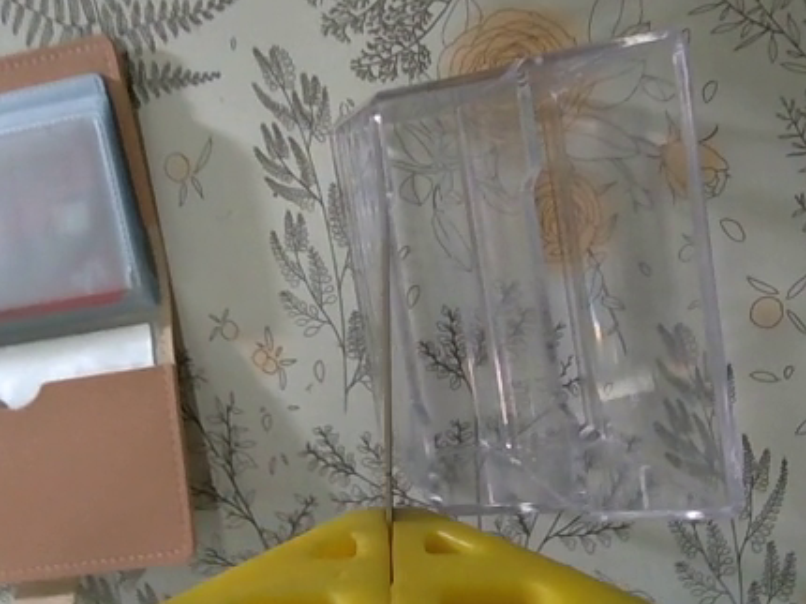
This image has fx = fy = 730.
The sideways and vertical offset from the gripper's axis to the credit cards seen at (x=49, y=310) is 0.10 meters left and 0.03 meters down.
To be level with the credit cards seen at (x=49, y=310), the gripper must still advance 0.12 meters.
